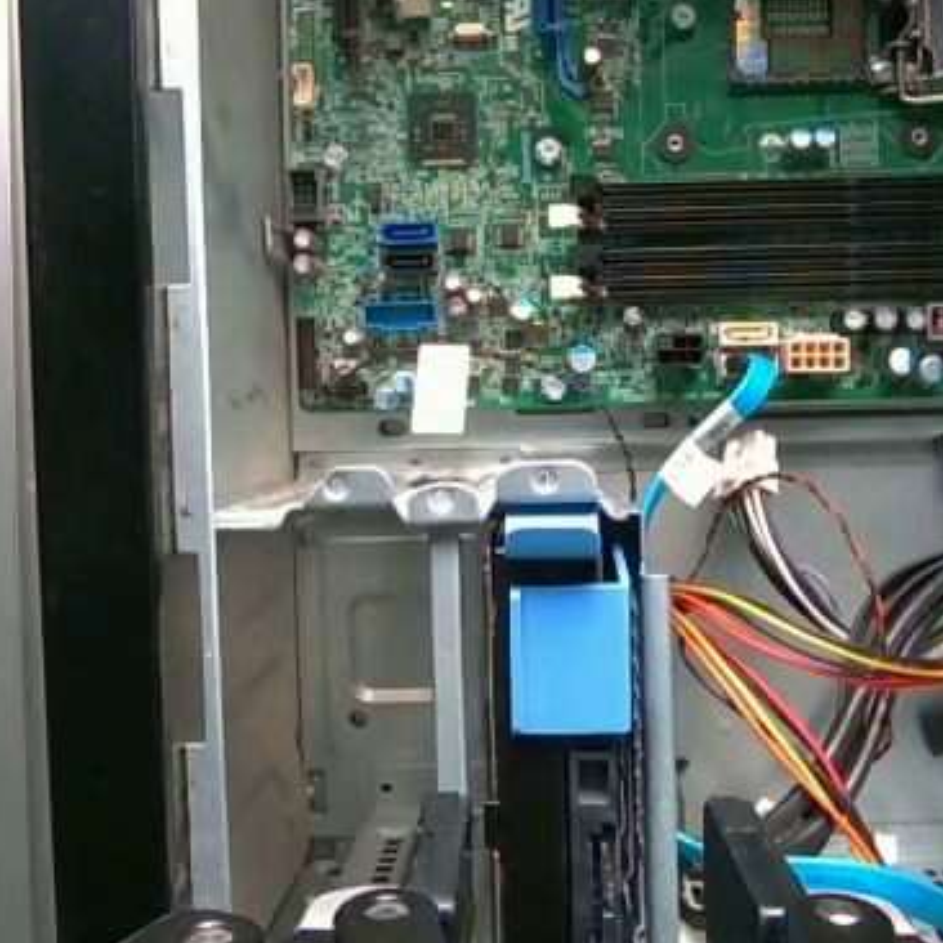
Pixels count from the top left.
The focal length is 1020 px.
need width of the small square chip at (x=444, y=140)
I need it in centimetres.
2.1 cm
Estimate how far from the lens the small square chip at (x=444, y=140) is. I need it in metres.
0.312 m
